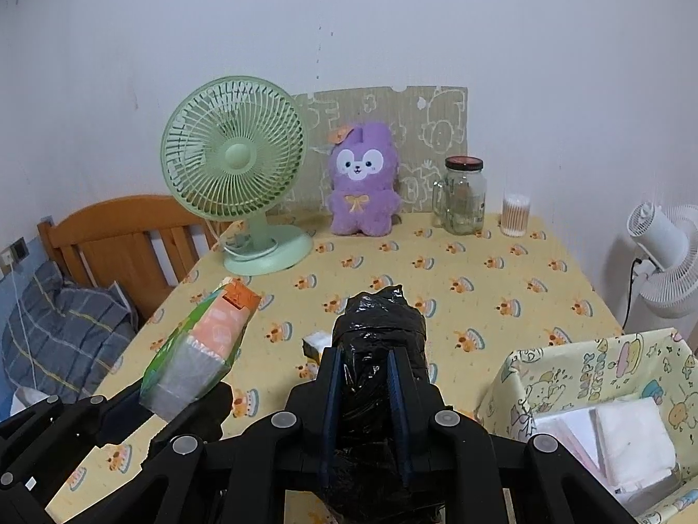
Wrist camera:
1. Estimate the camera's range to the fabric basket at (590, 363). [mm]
204mm
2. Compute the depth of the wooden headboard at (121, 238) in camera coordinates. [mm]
766mm
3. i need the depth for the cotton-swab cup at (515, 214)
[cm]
55.1cm
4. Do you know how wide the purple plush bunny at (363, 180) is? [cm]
12.3cm
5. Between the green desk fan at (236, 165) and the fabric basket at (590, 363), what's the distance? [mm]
450mm
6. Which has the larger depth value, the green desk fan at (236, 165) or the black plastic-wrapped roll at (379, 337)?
the green desk fan
